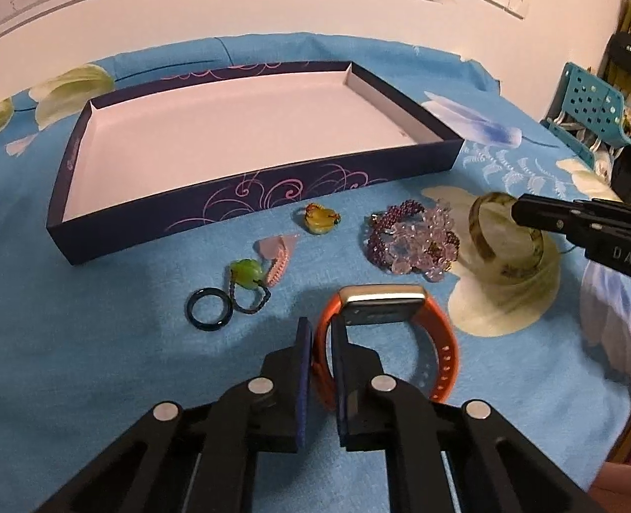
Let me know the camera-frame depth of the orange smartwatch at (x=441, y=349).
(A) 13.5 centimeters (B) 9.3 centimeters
A
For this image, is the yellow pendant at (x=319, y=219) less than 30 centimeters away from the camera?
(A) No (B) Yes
B
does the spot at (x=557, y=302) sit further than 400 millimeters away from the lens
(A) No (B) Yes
A
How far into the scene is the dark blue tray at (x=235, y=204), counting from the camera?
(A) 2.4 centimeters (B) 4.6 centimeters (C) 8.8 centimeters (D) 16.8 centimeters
D
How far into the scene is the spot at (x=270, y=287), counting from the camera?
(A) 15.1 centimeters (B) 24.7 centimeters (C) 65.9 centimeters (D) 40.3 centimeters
A
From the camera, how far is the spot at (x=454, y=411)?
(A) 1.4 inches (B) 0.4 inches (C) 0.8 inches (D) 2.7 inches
D
